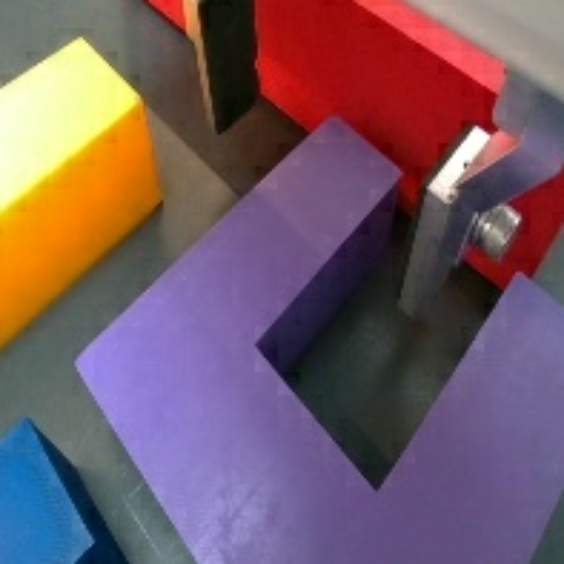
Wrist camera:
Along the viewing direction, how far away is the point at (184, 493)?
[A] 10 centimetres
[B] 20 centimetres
[A] 10 centimetres
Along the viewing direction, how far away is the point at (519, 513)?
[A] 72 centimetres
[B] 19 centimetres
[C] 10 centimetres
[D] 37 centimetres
[C] 10 centimetres
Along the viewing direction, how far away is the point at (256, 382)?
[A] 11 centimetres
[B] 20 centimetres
[A] 11 centimetres
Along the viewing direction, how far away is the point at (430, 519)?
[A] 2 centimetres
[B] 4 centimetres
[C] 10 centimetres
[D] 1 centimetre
[C] 10 centimetres
